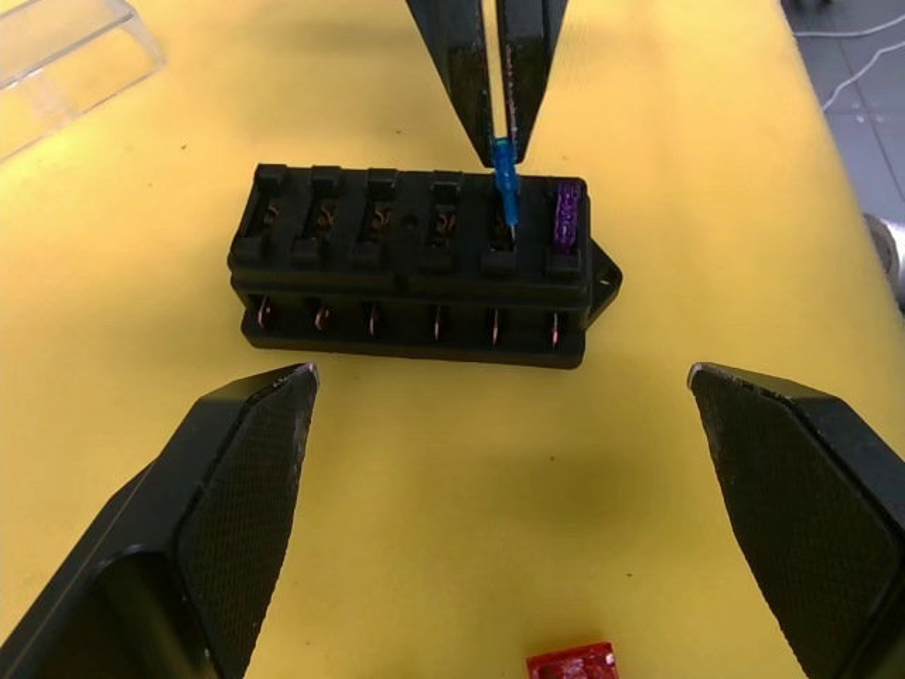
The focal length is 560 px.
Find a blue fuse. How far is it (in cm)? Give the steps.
Location: (504, 154)
Opposite edges: (503, 137), (511, 232)
Size in pixels = √((511 − 503)² + (232 − 137)²) = 95 px
Actual size ≈ 2.2 cm
Depth = focal length × actual size / size in pixels = 560 × 2.2 / 95 = 13.0 cm
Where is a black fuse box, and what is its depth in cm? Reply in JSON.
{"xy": [378, 262], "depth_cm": 13.2}
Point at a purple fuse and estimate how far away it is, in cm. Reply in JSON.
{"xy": [570, 190], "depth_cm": 13.9}
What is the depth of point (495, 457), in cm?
13.9
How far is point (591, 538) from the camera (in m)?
0.127
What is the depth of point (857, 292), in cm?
15.8
